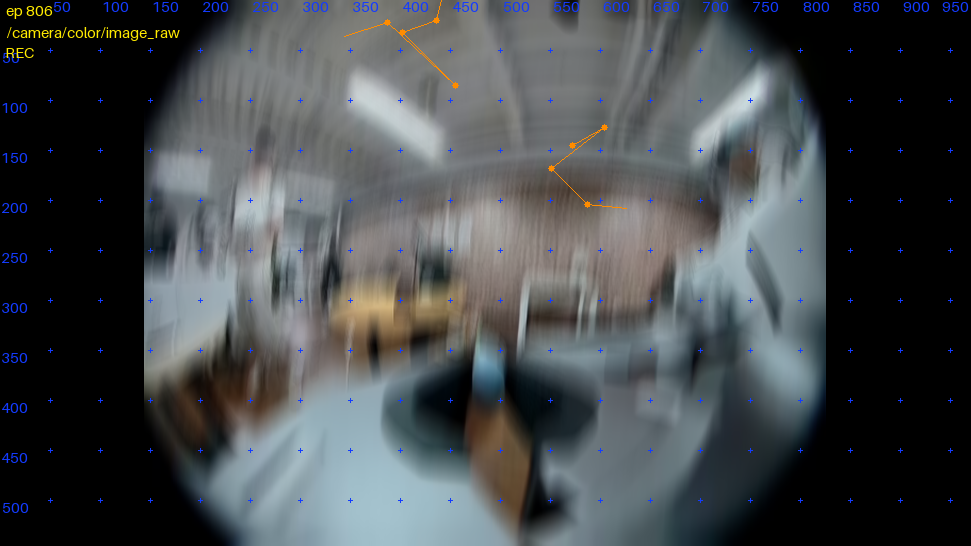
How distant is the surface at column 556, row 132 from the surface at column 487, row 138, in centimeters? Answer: About 107 centimeters, straight-line.
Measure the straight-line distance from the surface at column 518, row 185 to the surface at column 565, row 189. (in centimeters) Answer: approx 69 centimeters
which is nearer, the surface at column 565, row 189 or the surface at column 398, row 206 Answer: The surface at column 565, row 189 is closer.
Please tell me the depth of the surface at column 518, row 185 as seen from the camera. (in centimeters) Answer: 225 centimeters or so.
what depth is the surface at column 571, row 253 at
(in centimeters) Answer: Somewhere near 204 centimeters.
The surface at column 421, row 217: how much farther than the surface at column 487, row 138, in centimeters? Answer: The surface at column 421, row 217 is 71 centimeters farther back.
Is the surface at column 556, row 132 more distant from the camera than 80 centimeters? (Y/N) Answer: Y.
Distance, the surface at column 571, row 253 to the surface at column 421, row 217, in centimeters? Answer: Best guess: 265 centimeters.
